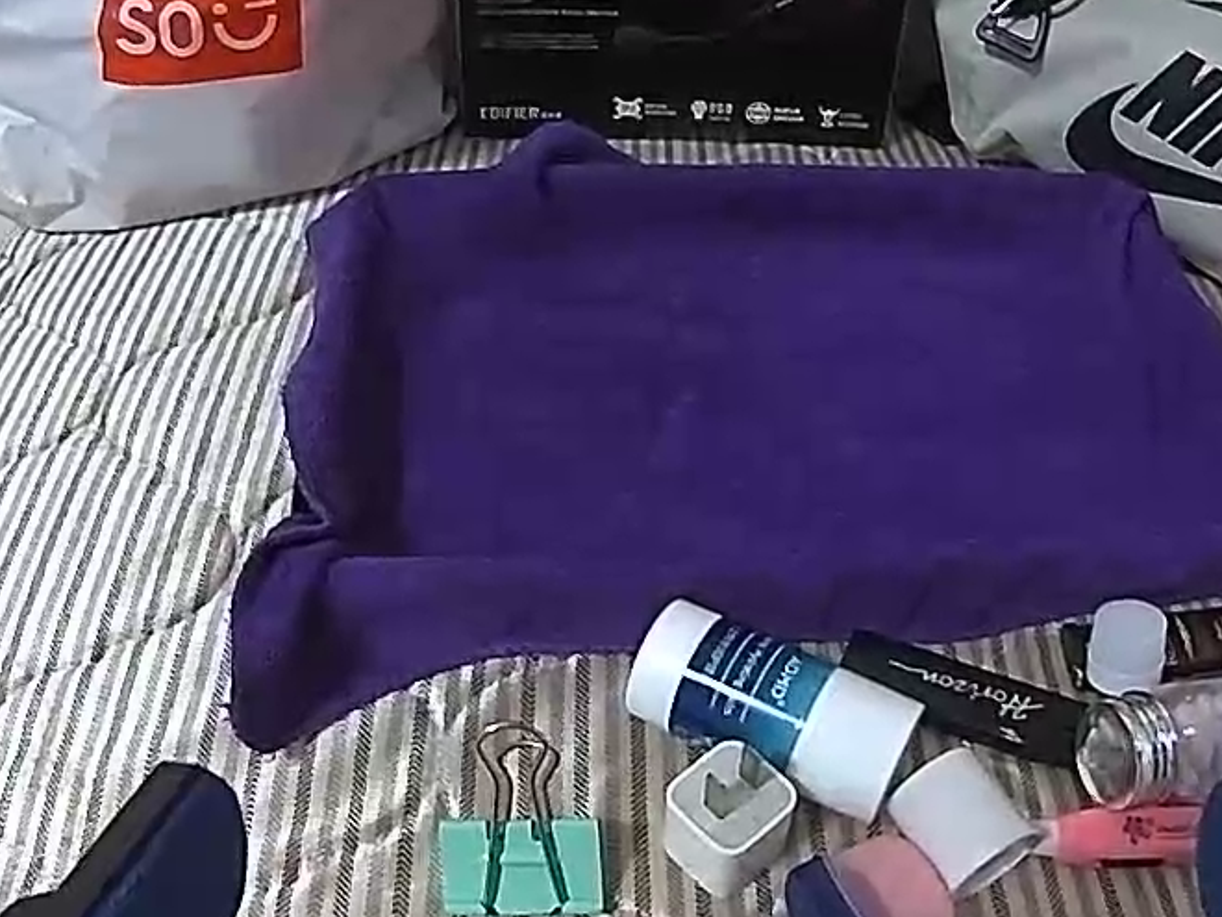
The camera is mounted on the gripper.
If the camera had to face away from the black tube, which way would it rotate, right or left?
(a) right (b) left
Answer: b
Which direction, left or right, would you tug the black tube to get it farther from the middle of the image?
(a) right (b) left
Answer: a
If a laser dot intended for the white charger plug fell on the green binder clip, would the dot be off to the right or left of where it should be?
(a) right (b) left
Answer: b
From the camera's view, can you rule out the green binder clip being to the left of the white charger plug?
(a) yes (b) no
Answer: b
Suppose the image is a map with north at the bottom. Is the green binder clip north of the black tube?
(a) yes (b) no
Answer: a
